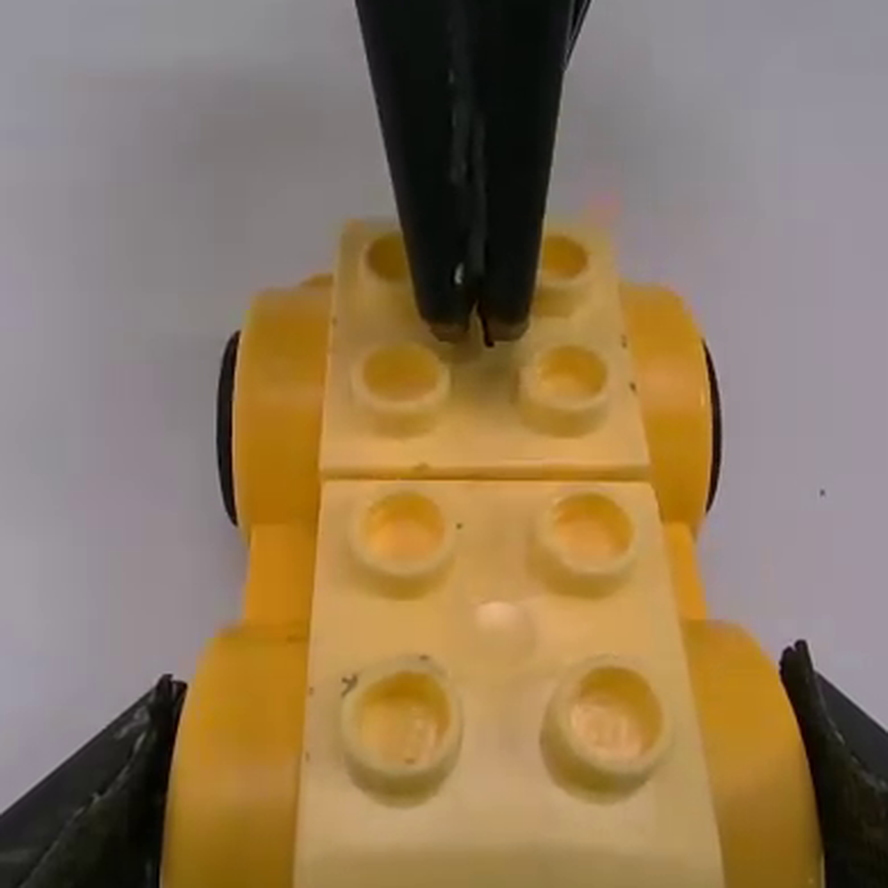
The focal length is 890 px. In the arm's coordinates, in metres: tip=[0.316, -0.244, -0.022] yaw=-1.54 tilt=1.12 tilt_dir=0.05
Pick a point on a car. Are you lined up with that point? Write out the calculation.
Car: pixel (499, 609)
Spot straight below the gripper: (456, 731)
Gap right in the image ≈ 0.005 m
Gap up in the image ≈ 0.003 m
Image right, in the arm's axes = (cos(yaw), sin(yaw)) = (cos(-1.54), sin(-1.54)) = (0.031, -1.000)
Image up, in the arm's axes = (-sin(yaw), cos(yaw)) = (1.000, 0.031)
Move = gap right × image right + gap up × image up = 0.005 × (0.031, -1.000) + 0.003 × (1.000, 0.031) = (0.003, -0.005) m
Goal = tip + move = (0.316, -0.244) + (0.003, -0.005) = (0.319, -0.249) m
Length of the move = √(0.003² + (-0.005)²) = 0.006 m
Lined up (within 0.02 m)? 0.006 < 0.02, so yes
